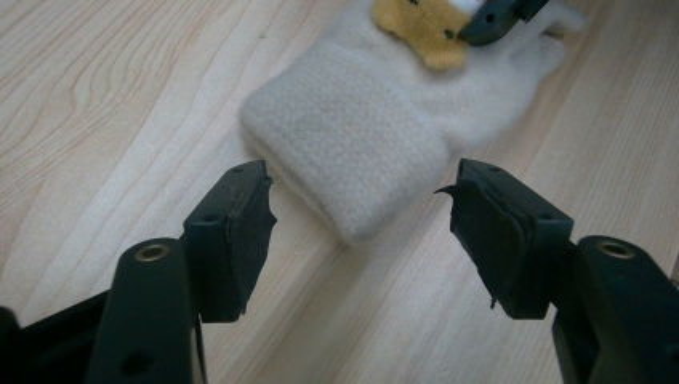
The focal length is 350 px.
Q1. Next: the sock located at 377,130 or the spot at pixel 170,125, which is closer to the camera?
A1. sock located at 377,130

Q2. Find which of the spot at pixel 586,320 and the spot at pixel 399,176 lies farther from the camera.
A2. spot at pixel 399,176

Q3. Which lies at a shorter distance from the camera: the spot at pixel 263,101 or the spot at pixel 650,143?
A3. spot at pixel 263,101

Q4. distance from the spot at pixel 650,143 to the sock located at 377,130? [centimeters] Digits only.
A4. 16.8

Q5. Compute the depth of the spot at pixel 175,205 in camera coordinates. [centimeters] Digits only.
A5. 15.1

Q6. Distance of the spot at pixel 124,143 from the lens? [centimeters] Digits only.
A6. 15.7

